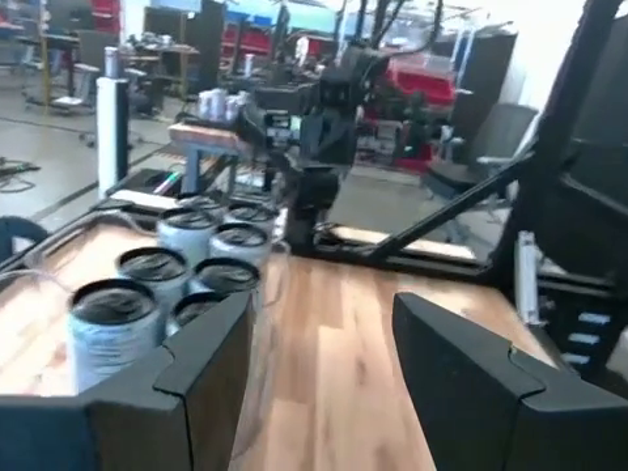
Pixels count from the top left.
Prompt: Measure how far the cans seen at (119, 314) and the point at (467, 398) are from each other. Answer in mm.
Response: ~239 mm

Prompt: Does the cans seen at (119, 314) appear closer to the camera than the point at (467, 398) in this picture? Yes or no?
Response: No.

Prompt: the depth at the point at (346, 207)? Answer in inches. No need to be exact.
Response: I'd say 137 in.

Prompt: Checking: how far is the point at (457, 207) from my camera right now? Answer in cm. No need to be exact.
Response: About 70 cm.

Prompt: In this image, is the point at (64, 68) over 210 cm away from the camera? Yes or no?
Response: Yes.

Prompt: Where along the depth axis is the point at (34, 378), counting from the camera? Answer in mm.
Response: Close to 393 mm.

